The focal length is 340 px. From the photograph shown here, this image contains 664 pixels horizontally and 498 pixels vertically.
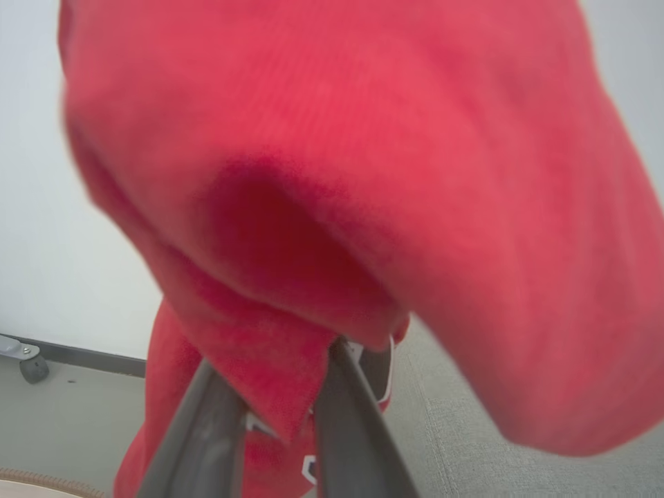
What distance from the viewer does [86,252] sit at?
60.6 cm

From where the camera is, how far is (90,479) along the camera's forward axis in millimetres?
467

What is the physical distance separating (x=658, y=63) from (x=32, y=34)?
3.030 feet

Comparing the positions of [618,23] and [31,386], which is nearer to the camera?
[618,23]

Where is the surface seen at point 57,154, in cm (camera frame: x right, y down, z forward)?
(-48.2, -17.0, 54.6)

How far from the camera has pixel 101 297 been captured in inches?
25.02

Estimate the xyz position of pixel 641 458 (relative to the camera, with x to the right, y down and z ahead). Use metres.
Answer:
(0.265, 0.179, 0.284)

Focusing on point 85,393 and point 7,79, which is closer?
point 7,79

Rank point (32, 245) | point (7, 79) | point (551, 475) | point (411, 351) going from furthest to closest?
1. point (32, 245)
2. point (7, 79)
3. point (411, 351)
4. point (551, 475)

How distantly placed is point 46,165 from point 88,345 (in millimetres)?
388

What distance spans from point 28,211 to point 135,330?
306mm

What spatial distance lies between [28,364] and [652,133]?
117.8 centimetres

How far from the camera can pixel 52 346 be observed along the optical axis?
2.196 feet

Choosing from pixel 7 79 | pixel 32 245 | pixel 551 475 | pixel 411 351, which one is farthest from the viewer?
pixel 32 245

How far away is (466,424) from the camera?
0.315 m

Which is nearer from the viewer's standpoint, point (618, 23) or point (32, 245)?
point (618, 23)

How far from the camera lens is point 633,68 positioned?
49.6cm

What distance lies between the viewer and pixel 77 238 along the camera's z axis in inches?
23.43

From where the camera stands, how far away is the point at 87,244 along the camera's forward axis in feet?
1.969

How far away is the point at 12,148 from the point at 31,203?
10.1 cm

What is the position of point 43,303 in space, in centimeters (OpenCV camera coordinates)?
(-61.7, 11.5, 64.0)

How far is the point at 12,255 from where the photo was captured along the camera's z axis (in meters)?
0.605

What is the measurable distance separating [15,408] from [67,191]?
1.438ft
